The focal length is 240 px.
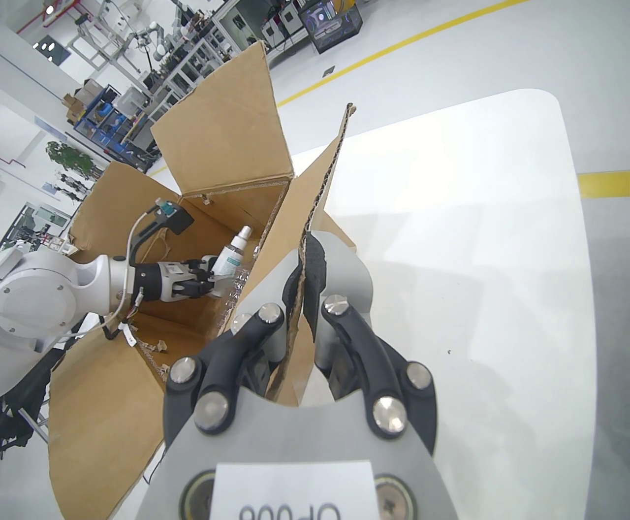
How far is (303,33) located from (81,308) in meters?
3.479

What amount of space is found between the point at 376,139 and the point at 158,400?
1.599 feet

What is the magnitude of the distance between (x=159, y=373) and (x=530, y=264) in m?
0.392

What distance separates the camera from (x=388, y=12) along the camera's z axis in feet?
6.629

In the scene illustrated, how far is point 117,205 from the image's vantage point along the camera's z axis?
1.245 ft

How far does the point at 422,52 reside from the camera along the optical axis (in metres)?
1.477

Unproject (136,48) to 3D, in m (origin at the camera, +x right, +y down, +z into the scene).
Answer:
(-3.287, -3.913, 4.325)

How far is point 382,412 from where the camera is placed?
5.6 centimetres

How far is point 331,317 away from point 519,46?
71.06 inches

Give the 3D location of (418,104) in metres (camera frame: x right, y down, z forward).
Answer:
(0.635, -0.812, 1.283)

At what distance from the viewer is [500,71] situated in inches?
41.83

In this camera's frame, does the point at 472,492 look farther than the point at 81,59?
No

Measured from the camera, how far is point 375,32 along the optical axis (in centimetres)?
196.4

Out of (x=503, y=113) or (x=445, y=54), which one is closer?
(x=503, y=113)

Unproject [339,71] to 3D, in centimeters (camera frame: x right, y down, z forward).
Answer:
(30.0, -152.9, 198.6)

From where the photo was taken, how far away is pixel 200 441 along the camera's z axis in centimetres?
5.2

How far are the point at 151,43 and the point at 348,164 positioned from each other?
5.801m

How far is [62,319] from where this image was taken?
254mm

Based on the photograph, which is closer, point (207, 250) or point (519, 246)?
point (519, 246)

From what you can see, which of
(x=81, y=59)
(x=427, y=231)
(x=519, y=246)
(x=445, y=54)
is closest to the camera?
(x=519, y=246)

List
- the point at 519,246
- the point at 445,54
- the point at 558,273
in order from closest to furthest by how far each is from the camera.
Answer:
the point at 558,273 < the point at 519,246 < the point at 445,54

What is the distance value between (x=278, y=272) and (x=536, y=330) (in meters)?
0.250

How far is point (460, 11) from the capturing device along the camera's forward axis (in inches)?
57.06
